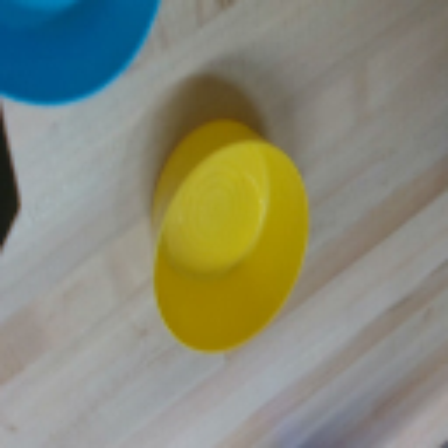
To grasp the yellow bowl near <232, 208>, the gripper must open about 10.6 cm.
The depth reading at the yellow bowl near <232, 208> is 31.8 cm.
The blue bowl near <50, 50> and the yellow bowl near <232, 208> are 14.7 cm apart.
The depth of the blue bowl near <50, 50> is 22.1 cm.
